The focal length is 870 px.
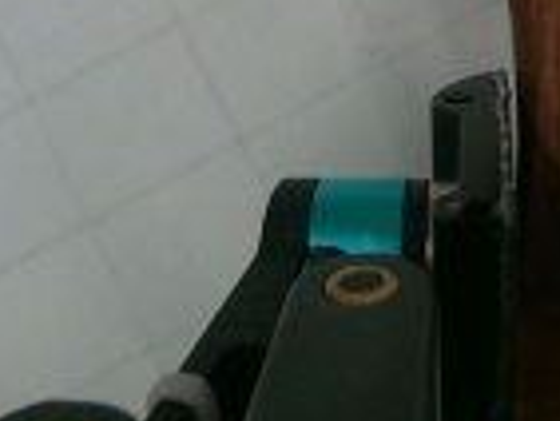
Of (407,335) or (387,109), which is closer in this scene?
(407,335)

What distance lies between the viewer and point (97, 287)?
0.131 m

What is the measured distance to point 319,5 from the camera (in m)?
0.123

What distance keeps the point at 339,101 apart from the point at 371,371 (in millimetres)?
68

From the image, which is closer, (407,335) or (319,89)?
(407,335)

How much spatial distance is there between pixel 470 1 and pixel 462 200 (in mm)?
55

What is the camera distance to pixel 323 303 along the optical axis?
6.8 cm

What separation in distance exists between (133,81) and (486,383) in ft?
0.246

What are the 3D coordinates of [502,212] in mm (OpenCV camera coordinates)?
(18, 0, 70)

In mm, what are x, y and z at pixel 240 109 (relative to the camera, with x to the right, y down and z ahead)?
(-5, -14, 126)

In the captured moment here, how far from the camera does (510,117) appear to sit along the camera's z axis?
89 millimetres

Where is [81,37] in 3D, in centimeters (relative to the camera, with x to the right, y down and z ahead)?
(-2.8, -2.5, 13.1)

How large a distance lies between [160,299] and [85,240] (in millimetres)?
14

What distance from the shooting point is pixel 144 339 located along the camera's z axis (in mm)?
129

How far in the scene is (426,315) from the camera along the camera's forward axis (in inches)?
2.53

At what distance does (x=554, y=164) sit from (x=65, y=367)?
0.249 ft

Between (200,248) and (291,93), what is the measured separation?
25 millimetres

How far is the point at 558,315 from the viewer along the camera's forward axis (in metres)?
0.092

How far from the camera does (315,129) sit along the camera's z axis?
0.404 feet

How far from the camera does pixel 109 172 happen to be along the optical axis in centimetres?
13.0
